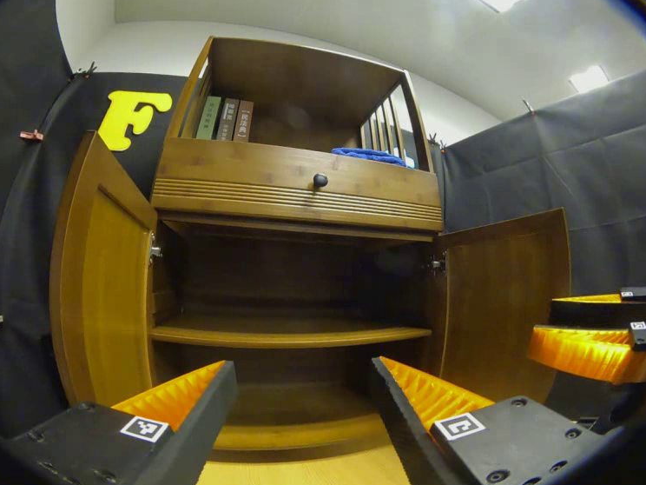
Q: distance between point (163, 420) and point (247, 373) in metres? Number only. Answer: 0.780
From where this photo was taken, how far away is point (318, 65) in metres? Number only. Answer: 0.673
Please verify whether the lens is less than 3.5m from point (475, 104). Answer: Yes
